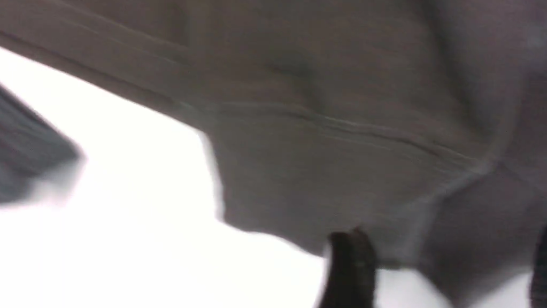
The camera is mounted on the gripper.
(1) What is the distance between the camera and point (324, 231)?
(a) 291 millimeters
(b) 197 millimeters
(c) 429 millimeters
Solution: (b)
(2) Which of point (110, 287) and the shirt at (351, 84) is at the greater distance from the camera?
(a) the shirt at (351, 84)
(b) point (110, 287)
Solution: (b)
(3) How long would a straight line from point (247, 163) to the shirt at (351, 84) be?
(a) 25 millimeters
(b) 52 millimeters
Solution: (b)
